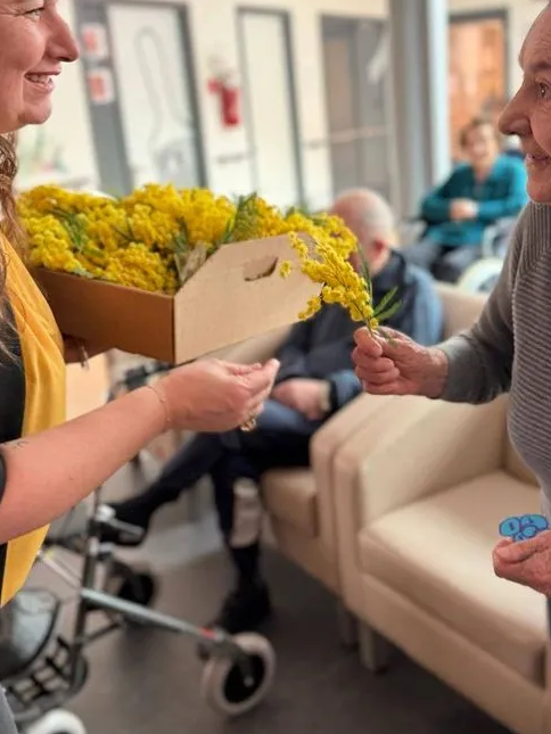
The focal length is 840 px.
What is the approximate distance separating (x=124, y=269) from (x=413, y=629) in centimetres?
120

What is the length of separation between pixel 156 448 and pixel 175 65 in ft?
11.1

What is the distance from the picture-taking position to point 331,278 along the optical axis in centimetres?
105

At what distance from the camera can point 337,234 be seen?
50.2 inches

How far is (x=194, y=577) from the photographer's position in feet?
8.88

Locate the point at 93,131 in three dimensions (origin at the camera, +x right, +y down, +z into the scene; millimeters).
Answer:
(-1087, -1421, 5125)

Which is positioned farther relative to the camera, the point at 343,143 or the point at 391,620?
the point at 343,143

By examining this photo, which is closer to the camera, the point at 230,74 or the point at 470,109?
the point at 230,74

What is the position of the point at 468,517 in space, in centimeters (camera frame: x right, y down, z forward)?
(47, 36, 201)

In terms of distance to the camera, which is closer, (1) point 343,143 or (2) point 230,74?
(2) point 230,74

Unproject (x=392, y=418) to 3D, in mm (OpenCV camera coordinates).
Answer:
(285, 124, 2040)

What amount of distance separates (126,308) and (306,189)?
20.4 ft

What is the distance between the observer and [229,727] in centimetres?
209

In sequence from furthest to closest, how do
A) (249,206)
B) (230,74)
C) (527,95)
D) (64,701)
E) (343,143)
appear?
(343,143), (230,74), (64,701), (249,206), (527,95)

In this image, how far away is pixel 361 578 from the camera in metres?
2.08

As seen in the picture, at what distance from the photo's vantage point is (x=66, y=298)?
3.73 ft

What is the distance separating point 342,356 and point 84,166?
3127 millimetres

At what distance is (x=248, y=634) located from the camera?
214 cm

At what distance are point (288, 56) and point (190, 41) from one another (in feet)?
4.14

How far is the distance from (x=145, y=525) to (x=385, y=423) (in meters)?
0.84

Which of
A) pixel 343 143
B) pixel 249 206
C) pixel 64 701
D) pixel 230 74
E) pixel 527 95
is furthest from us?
pixel 343 143

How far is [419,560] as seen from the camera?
1.86 m

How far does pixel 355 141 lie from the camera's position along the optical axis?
7.76 meters
